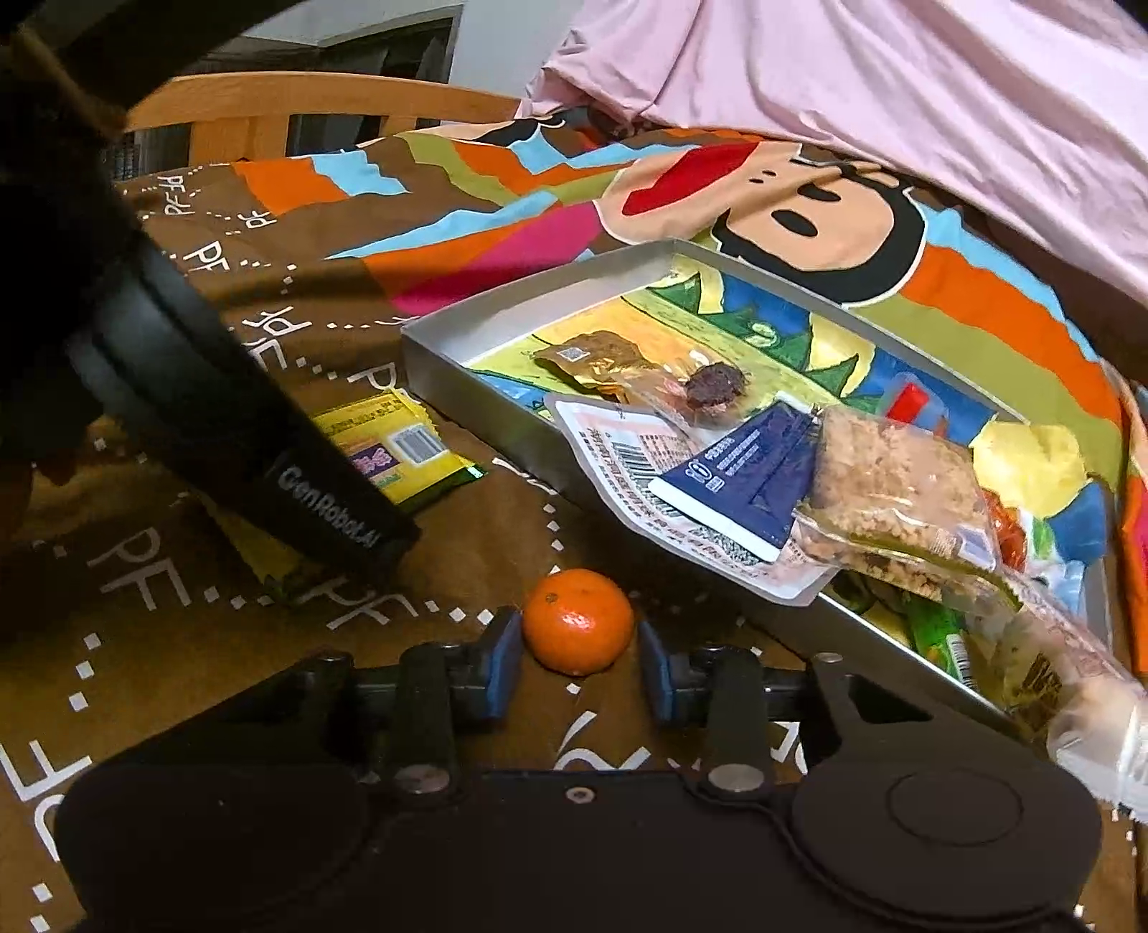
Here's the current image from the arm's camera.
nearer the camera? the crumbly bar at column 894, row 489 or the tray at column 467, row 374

the crumbly bar

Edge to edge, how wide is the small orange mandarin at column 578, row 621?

2.9 cm

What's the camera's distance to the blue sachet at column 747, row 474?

18.5 cm

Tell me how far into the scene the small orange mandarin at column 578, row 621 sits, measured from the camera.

13.3 cm

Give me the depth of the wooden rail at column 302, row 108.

43.9 cm

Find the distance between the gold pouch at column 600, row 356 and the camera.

28.4 cm

